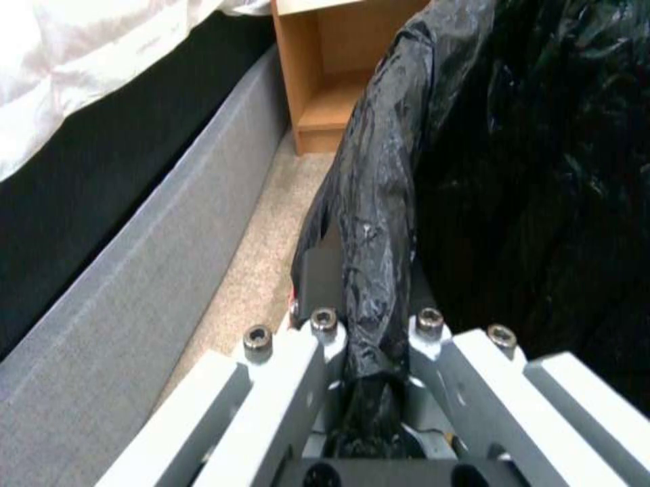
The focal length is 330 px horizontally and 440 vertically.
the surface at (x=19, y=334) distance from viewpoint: 38.1 centimetres
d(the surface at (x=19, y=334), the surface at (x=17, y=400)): 6.2 centimetres
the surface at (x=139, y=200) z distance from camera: 53.1 centimetres
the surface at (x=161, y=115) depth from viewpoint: 56.5 centimetres
